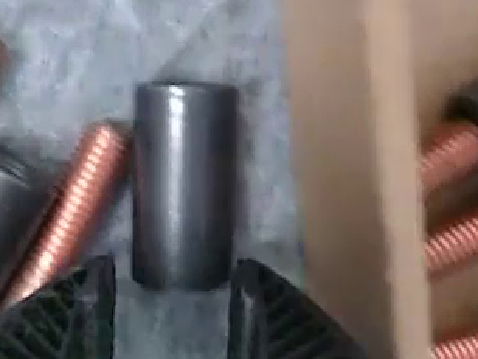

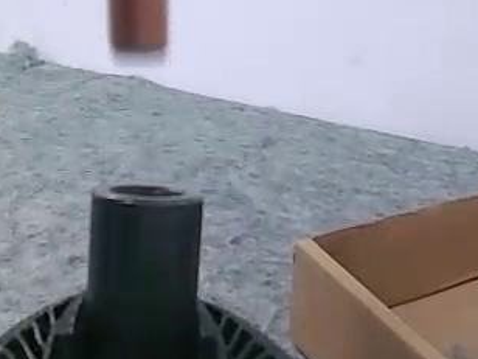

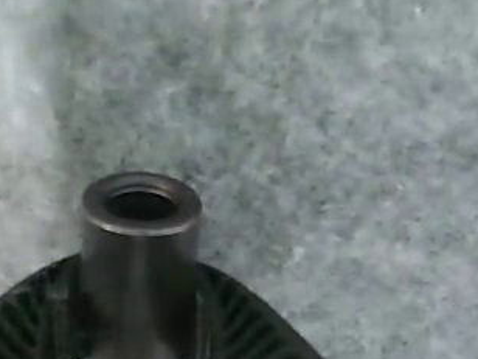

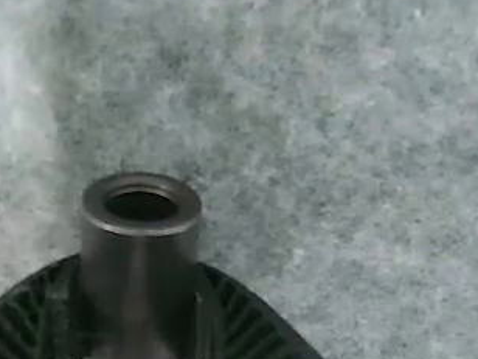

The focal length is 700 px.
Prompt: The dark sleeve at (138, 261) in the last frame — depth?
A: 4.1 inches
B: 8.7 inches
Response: A

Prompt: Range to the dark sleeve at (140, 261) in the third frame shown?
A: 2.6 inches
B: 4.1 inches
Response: B

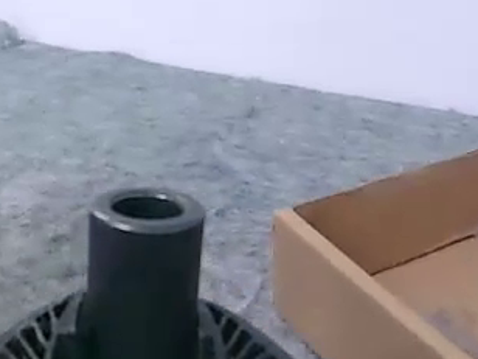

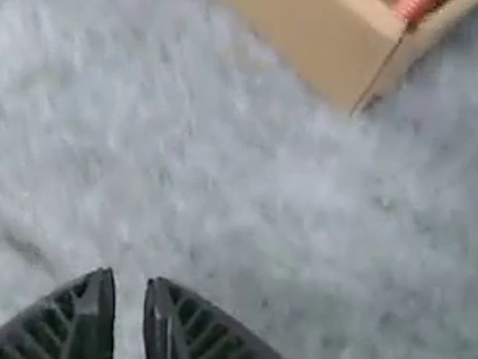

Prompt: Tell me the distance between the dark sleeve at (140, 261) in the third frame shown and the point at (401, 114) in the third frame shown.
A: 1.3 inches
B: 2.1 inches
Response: B

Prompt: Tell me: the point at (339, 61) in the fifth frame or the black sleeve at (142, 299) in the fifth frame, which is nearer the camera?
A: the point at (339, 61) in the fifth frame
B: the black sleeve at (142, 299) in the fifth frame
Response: B

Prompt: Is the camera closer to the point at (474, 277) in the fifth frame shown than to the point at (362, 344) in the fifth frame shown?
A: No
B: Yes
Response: A

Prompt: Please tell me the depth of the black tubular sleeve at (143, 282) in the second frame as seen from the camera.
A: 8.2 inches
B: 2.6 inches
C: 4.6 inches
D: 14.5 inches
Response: C

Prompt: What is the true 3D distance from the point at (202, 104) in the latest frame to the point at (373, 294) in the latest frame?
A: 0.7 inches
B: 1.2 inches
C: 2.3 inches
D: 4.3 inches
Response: C

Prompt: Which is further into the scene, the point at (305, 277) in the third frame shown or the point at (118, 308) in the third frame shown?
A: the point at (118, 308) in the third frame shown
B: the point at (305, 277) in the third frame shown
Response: B

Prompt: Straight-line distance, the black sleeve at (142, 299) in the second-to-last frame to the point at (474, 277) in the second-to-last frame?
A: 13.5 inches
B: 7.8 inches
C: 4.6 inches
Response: B

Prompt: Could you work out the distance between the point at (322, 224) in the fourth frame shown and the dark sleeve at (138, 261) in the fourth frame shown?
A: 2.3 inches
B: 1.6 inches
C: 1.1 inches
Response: B

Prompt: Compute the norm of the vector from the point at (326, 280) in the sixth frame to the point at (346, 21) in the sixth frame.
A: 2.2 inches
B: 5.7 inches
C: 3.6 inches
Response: A

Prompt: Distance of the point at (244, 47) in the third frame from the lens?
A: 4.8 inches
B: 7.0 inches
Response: A

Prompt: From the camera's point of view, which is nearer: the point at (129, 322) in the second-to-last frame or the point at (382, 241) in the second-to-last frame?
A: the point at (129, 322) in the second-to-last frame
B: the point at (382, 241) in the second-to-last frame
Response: A

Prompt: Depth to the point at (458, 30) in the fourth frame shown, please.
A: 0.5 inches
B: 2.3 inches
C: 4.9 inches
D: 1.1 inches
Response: C

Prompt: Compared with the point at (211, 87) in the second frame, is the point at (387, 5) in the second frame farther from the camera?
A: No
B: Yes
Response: A

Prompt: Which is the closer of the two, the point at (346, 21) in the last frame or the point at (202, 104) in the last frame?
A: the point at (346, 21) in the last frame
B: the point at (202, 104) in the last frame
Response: A

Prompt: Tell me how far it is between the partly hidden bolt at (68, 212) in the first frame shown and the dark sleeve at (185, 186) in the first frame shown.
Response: 0.9 inches

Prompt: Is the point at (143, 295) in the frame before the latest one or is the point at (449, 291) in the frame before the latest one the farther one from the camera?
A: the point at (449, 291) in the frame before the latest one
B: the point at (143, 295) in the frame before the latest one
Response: A

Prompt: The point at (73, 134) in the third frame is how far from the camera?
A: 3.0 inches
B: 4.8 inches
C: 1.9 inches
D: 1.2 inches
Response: B

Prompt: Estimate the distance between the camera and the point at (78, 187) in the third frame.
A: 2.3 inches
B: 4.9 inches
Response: B

